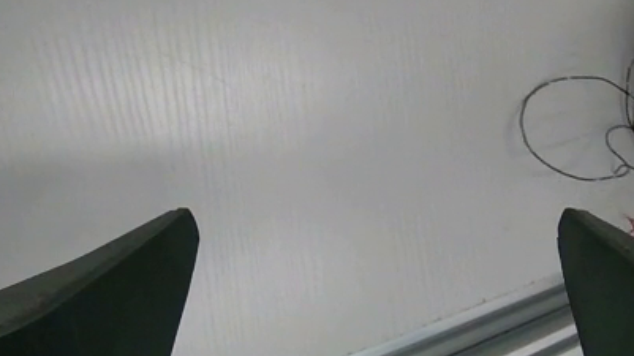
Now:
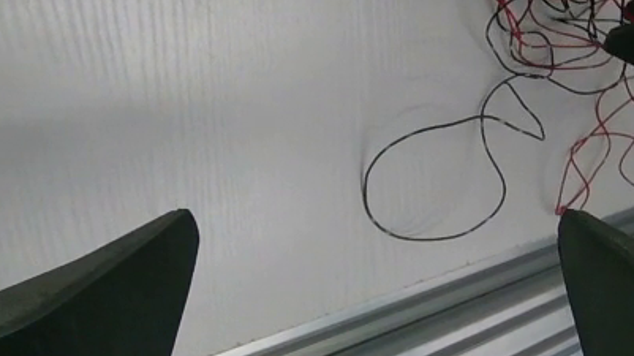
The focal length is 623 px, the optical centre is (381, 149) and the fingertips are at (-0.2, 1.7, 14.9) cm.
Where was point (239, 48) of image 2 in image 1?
[256, 117]
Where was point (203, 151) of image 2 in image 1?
[224, 205]
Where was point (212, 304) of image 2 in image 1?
[243, 347]
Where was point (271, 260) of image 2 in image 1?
[295, 303]
